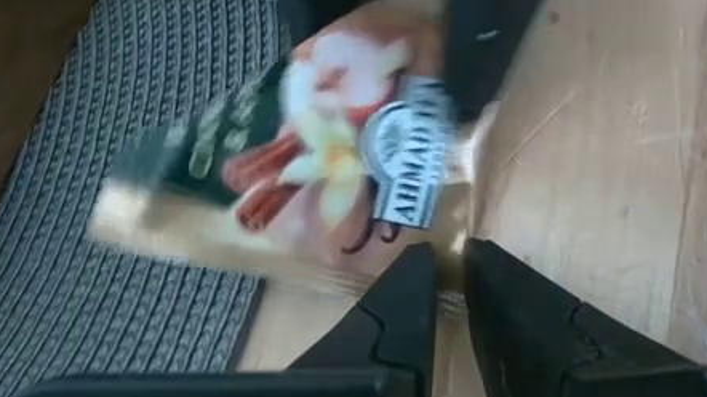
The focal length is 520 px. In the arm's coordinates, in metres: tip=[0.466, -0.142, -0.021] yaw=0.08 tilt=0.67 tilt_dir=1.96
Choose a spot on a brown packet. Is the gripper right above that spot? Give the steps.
Brown packet: at (245, 189)
Spot straight below the gripper: (445, 253)
Offset right in the picture: about -0.039 m
Offset up in the picture: about 0.012 m
Picture right, in the arm's axes = (cos(yaw), sin(yaw)) = (cos(0.08), sin(0.08)) = (0.997, 0.080)
Picture up, in the arm's axes = (-sin(yaw), cos(yaw)) = (-0.080, 0.997)
Move = offset right * picture right + offset up * picture up = -0.039 * (0.997, 0.080) + 0.012 * (-0.080, 0.997) = (-0.040, 0.009) m
Target = tip + move = (0.466, -0.142) + (-0.040, 0.009) = (0.426, -0.133) m
Distance to move = sqrt((-0.040)^2 + 0.009^2) = 0.041 m
Lined up (within 0.02 m)? 0.041 >= 0.02, so no
